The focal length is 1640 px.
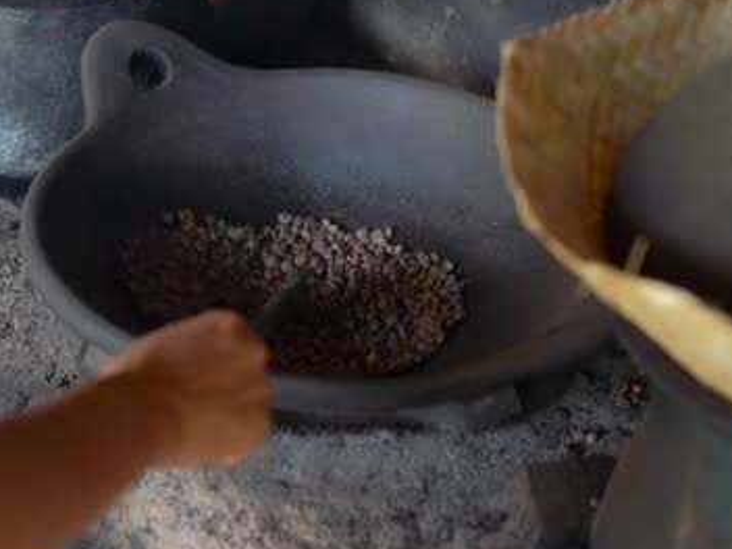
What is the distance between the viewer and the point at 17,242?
1.30 metres

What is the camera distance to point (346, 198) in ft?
4.12

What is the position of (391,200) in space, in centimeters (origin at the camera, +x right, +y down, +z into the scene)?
(2, -6, 125)

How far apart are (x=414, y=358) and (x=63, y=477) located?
1.41 feet

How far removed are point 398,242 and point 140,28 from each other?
0.25 metres

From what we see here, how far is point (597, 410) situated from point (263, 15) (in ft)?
2.20

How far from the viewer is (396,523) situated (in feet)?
3.36

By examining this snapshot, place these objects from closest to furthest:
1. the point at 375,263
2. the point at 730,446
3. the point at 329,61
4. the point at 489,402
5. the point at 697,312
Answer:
1. the point at 697,312
2. the point at 730,446
3. the point at 489,402
4. the point at 375,263
5. the point at 329,61

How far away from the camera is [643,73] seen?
0.84 meters

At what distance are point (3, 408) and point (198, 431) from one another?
0.42 m

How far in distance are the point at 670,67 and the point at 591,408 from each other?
0.32 meters

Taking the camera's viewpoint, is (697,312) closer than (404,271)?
Yes

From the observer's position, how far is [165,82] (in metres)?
1.22

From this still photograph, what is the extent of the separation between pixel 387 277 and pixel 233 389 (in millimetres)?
396

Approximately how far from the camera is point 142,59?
127cm

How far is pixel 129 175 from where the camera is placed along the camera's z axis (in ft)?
3.91

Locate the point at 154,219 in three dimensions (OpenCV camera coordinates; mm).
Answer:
(-155, -41, 1206)

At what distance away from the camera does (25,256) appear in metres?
1.06

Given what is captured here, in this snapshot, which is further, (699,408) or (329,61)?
(329,61)

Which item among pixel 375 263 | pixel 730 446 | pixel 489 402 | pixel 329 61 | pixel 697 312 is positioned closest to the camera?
pixel 697 312

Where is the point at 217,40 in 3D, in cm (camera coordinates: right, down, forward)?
(-13, -21, 145)

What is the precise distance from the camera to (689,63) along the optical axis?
0.85m

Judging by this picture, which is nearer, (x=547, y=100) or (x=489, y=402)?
(x=547, y=100)
